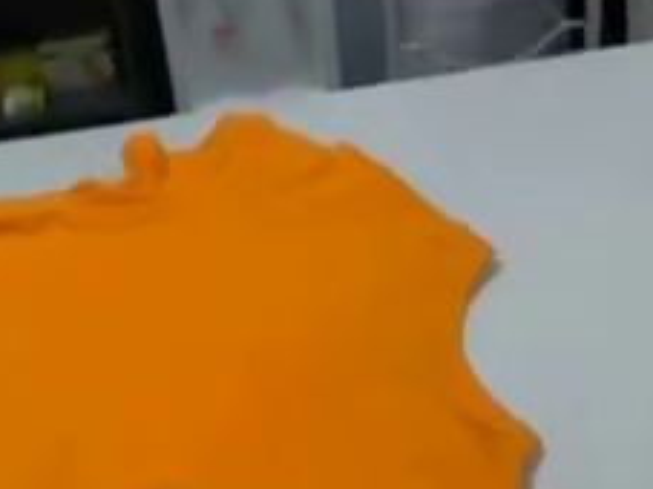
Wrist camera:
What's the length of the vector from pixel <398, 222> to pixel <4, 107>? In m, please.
1.533 metres
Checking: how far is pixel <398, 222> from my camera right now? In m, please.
0.547 metres
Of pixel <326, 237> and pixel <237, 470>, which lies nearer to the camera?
pixel <237, 470>
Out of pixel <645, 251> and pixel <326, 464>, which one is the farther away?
pixel <645, 251>
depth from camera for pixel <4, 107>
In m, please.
1.885 metres
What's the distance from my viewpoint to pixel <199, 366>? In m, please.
0.446 metres
